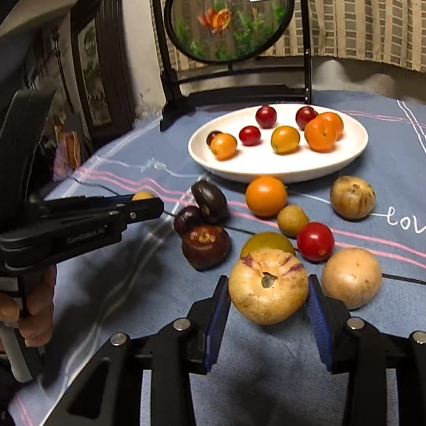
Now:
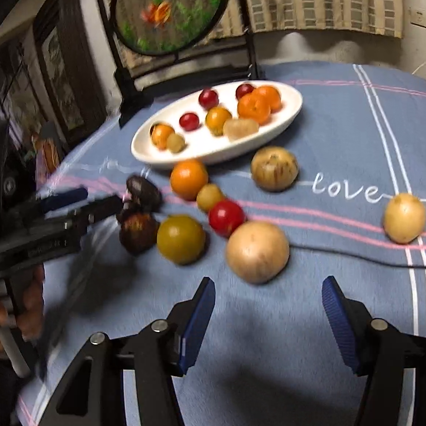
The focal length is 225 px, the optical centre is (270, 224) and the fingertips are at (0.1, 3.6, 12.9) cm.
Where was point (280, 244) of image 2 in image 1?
[378, 272]
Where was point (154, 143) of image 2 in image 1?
[214, 151]
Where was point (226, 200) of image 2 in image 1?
[314, 223]
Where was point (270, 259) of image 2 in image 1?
[372, 285]
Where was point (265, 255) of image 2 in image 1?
[369, 281]
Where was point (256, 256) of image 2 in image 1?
[361, 282]
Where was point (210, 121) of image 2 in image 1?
[276, 138]
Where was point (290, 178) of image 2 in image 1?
[369, 208]
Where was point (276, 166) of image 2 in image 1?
[361, 195]
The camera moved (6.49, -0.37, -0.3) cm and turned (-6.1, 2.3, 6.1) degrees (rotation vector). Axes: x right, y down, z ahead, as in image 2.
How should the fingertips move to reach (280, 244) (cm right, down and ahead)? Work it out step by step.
In image 1: (378, 272)
Lens distortion: too large to triangulate
Depth ≈ 14.3 cm
Right of the camera = (x − centre x) × depth ÷ focal length = (280 − 270) × 14.3 ÷ 225 = 0.6 cm
Down from the camera = (y − centre y) × depth ÷ focal length = (244 − 224) × 14.3 ÷ 225 = 1.3 cm
Offset = (right, down, depth) − fingertips = (0.6, 1.3, 14.3) − (0.1, 3.6, 12.9) = (0.5, -2.3, 1.4) cm
Between the fingers? no
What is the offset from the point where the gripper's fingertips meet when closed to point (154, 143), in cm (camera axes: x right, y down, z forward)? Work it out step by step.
In image 1: (214, 151)
Lens distortion: too large to triangulate
Depth ≈ 27.1 cm
Right of the camera ≈ -16.1 cm
Down from the camera ≈ -11.3 cm
Offset = (right, down, depth) − fingertips = (-16.1, -11.3, 27.1) − (0.1, 3.6, 12.9) = (-16.2, -14.9, 14.2) cm
Between the fingers? no
